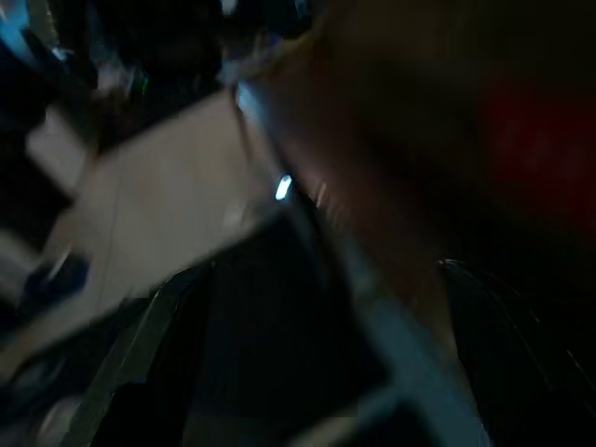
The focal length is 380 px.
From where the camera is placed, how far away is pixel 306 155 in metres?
0.516

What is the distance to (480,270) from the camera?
0.297 feet

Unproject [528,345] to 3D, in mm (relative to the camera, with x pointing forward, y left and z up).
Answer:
(72, -44, -25)

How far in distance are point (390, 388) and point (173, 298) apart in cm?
100.4

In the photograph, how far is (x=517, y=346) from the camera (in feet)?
0.243

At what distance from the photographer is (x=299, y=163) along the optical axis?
0.506 meters

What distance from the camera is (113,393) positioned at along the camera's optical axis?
6.3 centimetres

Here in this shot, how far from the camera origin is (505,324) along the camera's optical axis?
0.259ft

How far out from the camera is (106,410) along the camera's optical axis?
0.199 feet

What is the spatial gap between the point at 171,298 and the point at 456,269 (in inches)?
2.81

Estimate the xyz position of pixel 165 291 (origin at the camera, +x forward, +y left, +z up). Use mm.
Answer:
(85, 30, -17)

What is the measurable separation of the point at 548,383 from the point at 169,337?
7.1cm

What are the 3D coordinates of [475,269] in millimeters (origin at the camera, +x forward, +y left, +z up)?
(91, -43, -12)

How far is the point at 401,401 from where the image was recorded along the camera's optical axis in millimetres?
927

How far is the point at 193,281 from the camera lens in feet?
0.298
